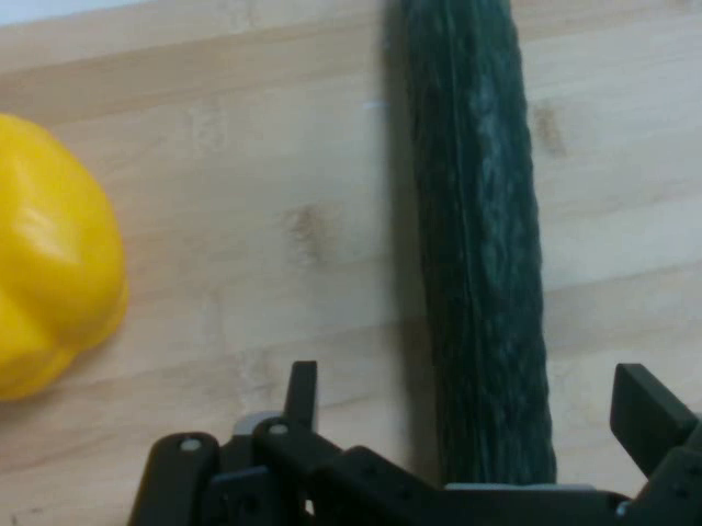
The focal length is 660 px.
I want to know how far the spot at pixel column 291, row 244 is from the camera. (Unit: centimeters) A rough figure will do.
Its depth is about 24 centimeters.

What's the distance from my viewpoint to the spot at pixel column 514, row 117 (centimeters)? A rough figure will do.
Close to 22 centimeters.

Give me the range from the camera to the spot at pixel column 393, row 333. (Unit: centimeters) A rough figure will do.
Estimated at 24 centimeters.

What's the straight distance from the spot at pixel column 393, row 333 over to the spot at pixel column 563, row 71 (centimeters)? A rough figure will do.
Roughly 12 centimeters in a straight line.

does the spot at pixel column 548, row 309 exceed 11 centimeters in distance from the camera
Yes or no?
Yes.

